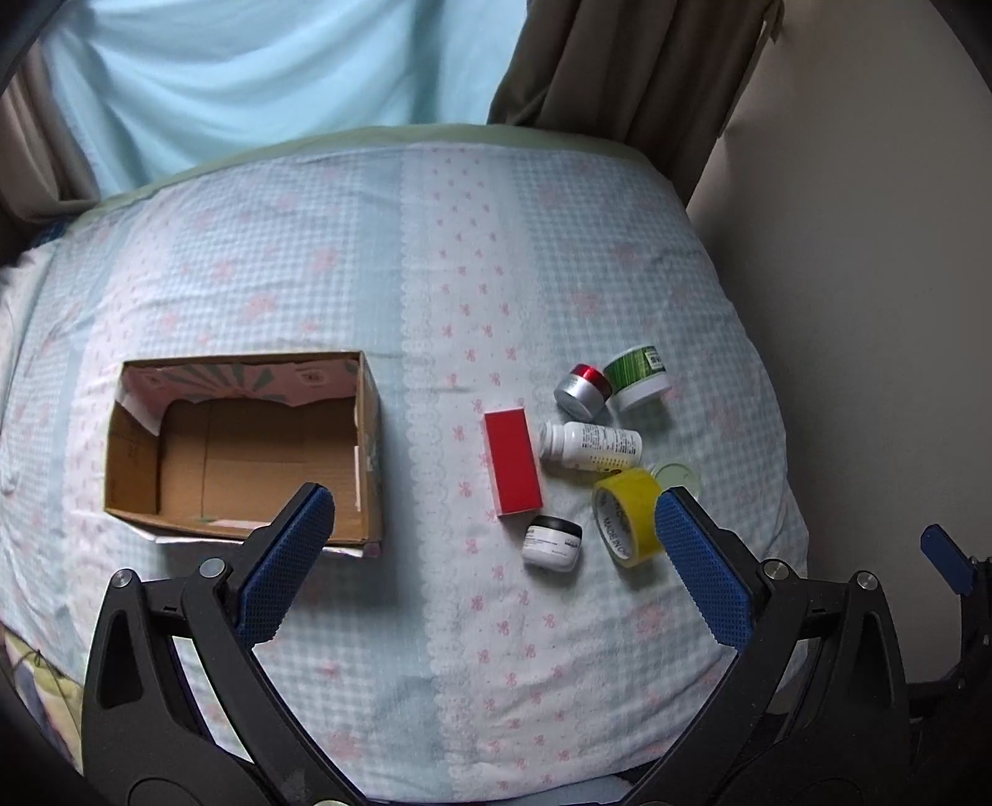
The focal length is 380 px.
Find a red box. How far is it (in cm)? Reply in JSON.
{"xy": [508, 438], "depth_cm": 37.4}
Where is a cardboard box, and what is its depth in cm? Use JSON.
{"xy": [211, 443], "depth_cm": 35.6}
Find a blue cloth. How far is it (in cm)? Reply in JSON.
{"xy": [315, 77], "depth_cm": 60.8}
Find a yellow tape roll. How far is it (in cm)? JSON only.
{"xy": [625, 499], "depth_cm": 31.7}
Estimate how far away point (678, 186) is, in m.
0.743
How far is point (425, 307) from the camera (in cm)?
45.9
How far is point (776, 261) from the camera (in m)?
0.565
